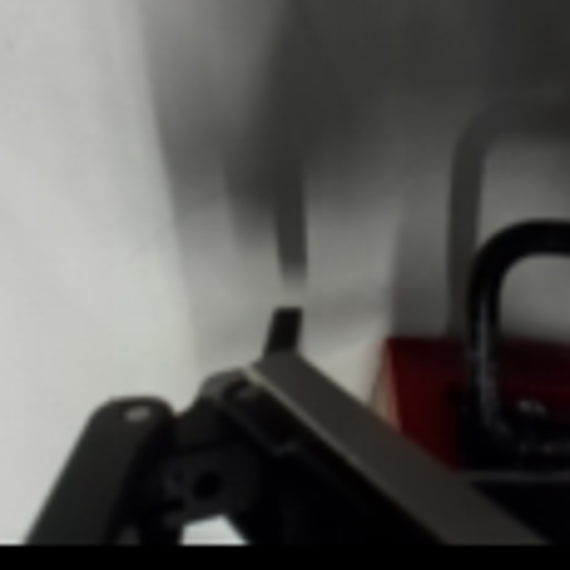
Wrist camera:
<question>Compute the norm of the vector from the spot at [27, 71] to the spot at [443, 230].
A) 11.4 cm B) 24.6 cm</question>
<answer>A</answer>
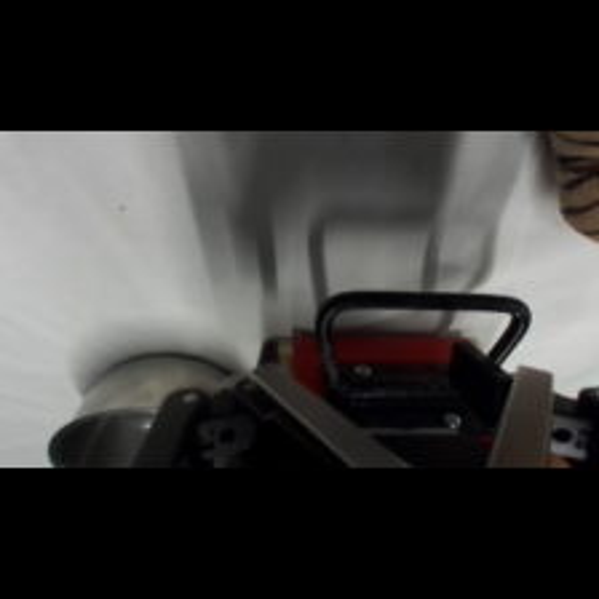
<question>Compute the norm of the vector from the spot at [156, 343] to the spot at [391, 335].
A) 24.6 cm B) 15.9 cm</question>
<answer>B</answer>
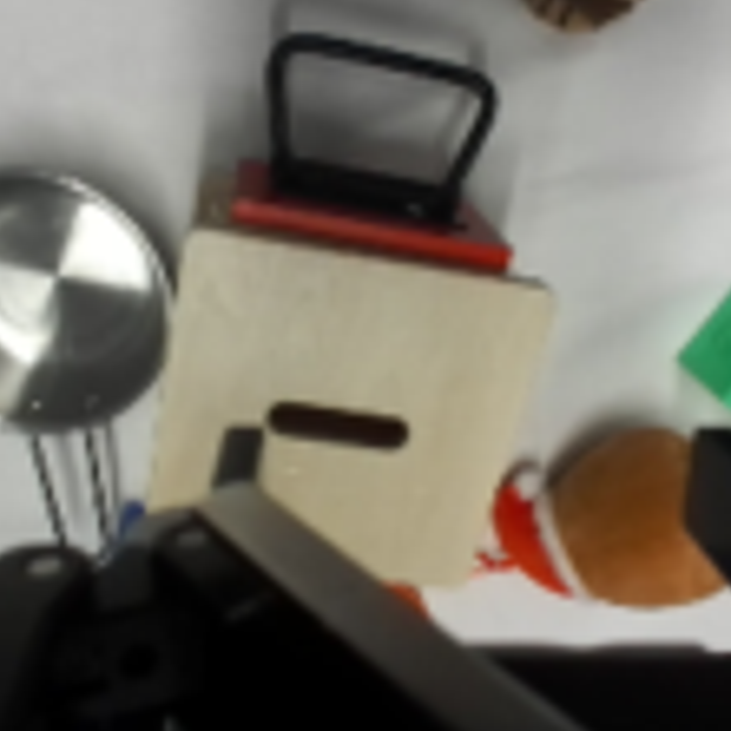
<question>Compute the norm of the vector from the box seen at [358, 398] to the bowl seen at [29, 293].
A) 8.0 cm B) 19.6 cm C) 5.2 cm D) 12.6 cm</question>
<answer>B</answer>
